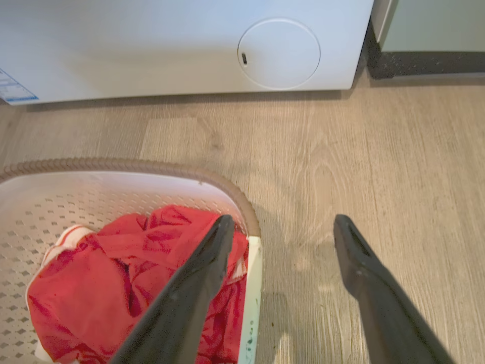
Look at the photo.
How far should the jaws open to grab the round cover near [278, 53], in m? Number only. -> 0.110
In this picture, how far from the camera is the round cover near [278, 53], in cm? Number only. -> 33.5
